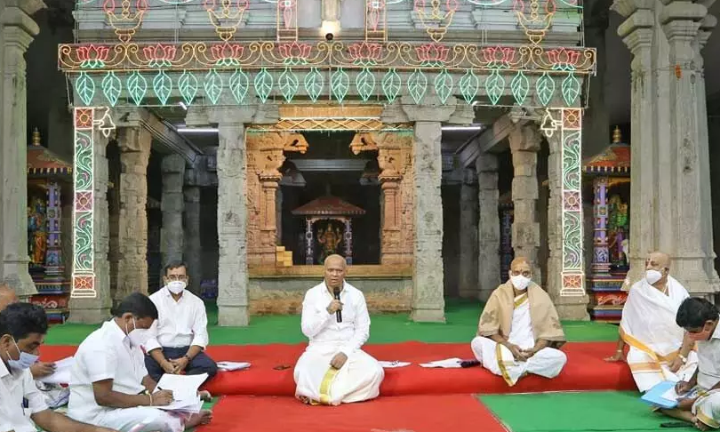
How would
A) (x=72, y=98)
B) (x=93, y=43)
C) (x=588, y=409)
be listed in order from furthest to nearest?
(x=72, y=98) > (x=93, y=43) > (x=588, y=409)

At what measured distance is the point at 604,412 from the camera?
5.78 m

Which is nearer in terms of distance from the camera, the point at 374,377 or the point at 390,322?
the point at 374,377

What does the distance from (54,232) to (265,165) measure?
502cm

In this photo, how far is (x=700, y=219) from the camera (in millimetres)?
8517

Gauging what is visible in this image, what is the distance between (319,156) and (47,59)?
758cm

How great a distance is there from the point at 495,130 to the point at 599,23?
9.95 ft

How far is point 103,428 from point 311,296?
270 cm

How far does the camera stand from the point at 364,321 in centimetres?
660

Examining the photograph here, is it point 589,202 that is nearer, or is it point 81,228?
point 81,228

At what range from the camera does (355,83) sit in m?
12.0

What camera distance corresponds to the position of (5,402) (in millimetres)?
3495

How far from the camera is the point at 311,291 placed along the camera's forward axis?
6.57 m

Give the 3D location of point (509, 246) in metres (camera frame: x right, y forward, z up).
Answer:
(4.01, 18.66, -0.82)

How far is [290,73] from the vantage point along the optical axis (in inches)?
468

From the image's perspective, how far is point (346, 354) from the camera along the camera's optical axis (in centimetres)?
627

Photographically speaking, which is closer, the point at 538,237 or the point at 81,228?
the point at 81,228

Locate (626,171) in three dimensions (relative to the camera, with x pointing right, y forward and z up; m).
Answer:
(5.07, 13.34, 0.85)

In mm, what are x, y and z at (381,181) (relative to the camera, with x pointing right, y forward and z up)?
(530, 16959, 835)

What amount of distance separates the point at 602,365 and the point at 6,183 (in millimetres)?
7154

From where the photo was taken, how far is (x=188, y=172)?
62.7ft

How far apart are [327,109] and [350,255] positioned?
6196 millimetres

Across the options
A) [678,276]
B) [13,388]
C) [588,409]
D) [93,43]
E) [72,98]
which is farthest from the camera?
[72,98]
